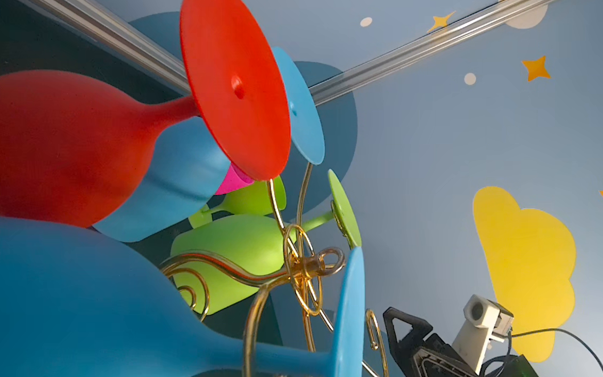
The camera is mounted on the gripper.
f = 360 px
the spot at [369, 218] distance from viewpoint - 85.3 cm
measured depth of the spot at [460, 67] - 81.2 cm
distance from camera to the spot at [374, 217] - 85.0 cm
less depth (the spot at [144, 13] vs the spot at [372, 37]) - The spot at [144, 13]
